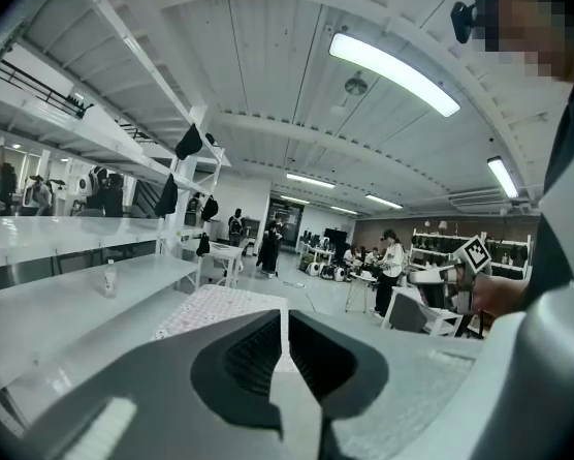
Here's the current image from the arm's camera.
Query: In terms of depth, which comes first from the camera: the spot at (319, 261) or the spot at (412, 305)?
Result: spot at (412, 305)
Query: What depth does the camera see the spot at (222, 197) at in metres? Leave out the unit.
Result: 4.86
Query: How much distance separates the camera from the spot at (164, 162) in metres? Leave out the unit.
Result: 3.81
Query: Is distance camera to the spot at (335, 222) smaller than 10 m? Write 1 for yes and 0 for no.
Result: 1
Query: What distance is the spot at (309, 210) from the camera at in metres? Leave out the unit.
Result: 5.08
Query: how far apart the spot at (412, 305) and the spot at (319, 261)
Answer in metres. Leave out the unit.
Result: 3.70
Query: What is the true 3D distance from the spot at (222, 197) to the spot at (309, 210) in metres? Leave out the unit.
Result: 2.90
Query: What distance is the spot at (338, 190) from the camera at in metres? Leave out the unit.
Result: 4.51
